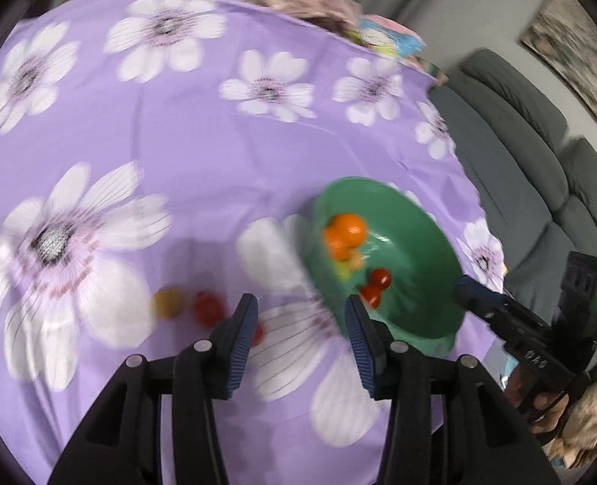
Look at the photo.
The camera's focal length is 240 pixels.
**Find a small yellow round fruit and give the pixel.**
<167, 302>

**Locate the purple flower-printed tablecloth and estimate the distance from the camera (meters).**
<154, 132>, 0.27 meters

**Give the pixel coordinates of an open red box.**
This photo doesn't show any open red box.

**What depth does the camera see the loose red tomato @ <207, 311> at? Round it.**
The loose red tomato @ <207, 311> sits 0.17 meters from the camera.

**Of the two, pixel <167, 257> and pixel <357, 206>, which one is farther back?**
Seen from the camera, of pixel <167, 257> and pixel <357, 206> the further one is pixel <357, 206>.

